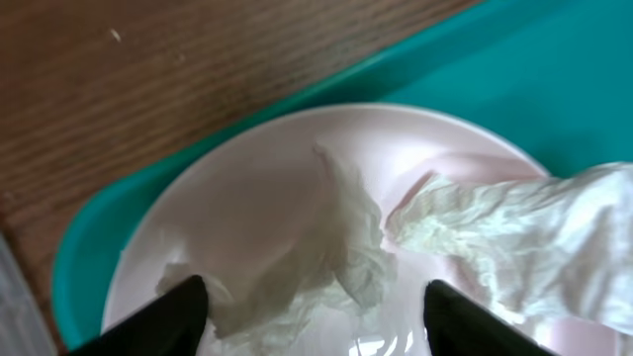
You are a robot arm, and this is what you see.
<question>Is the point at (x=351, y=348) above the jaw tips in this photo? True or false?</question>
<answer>False.</answer>
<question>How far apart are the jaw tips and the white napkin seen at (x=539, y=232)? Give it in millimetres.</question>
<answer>70 mm in a straight line.</answer>
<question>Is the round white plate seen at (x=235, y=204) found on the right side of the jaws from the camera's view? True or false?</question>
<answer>False</answer>
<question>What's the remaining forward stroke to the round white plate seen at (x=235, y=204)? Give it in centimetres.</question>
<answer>About 3.4 cm.</answer>
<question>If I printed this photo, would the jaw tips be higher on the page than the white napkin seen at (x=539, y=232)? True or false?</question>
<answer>False.</answer>
